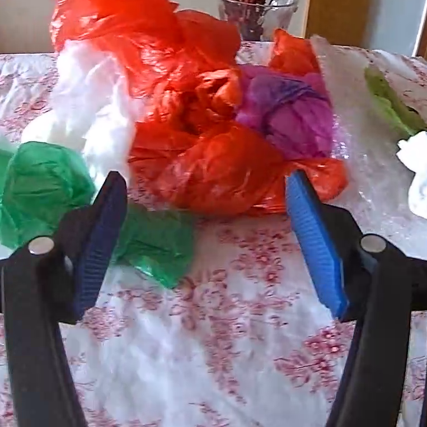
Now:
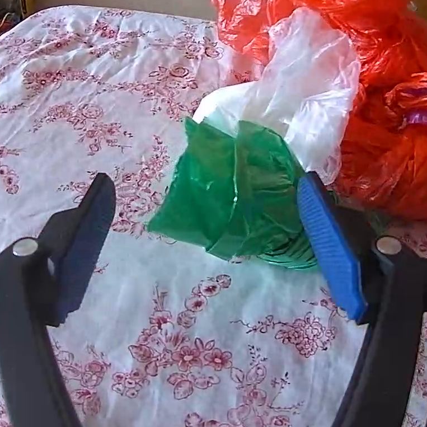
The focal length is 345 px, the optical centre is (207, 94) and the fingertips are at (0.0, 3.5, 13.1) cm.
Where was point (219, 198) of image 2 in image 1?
out of view
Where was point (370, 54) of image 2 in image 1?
[169, 63]
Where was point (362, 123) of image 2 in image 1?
[165, 129]
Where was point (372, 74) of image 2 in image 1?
[178, 81]
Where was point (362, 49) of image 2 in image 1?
[161, 60]
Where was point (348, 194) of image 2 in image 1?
[156, 197]
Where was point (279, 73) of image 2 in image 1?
[67, 96]
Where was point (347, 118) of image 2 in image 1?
[133, 128]
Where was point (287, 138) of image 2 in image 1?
[84, 151]
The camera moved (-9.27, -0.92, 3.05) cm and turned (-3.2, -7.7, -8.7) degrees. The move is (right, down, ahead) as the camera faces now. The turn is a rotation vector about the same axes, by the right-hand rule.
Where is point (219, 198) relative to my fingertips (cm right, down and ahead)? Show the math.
Same point in image 1: out of view, so can't triangulate
Estimated depth ≈ 11.8 cm
Right of the camera = (x - centre x) * depth / focal length = (219 - 207) * 11.8 / 345 = 0.4 cm
Down from the camera = (y - centre y) * depth / focal length = (198 - 94) * 11.8 / 345 = 3.6 cm
Offset = (right, down, depth) - fingertips = (0.4, 3.6, 11.8) - (0.0, 3.5, 13.1) = (0.4, 0.1, -1.3) cm
Between the fingers? yes
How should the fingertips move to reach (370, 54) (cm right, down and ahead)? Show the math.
Same point in image 1: (169, 63)
Lens distortion: too large to triangulate
Estimated depth ≈ 19.7 cm
Right of the camera ≈ 10.2 cm
Down from the camera ≈ -2.5 cm
Offset = (right, down, depth) - fingertips = (10.2, -2.5, 19.7) - (0.0, 3.5, 13.1) = (10.2, -6.0, 6.6) cm
Between the fingers? no
